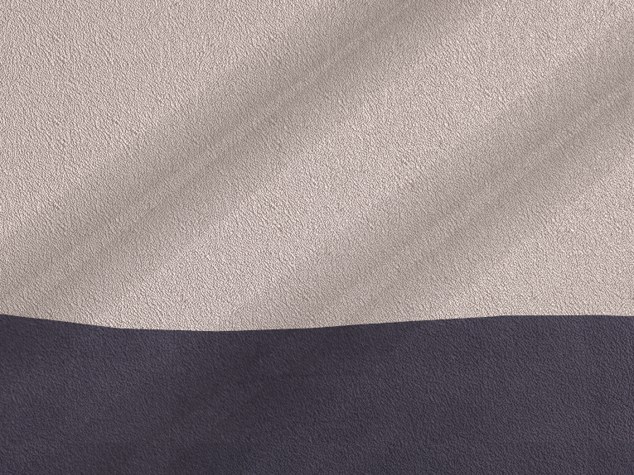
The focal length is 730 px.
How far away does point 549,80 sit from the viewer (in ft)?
2.93

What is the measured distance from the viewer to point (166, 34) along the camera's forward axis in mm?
909

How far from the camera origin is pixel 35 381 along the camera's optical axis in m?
0.90

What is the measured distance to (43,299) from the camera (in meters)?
0.92

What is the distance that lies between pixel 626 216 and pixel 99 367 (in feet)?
2.19

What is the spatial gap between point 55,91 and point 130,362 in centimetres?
35

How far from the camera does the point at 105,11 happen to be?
0.91m

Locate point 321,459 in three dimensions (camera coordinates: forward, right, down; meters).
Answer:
(0.88, 0.01, 0.27)

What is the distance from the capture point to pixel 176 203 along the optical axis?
0.91 metres

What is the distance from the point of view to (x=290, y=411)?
2.90 ft

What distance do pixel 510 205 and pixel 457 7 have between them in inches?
9.9

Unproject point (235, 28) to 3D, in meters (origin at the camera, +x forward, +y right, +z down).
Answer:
(0.91, -0.10, -0.26)

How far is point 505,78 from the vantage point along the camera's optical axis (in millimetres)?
893

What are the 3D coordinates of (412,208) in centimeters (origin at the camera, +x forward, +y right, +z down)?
(90, 12, -4)

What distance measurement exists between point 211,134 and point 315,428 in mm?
378

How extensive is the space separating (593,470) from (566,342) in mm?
155

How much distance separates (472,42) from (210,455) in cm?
59

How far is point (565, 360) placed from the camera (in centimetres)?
88
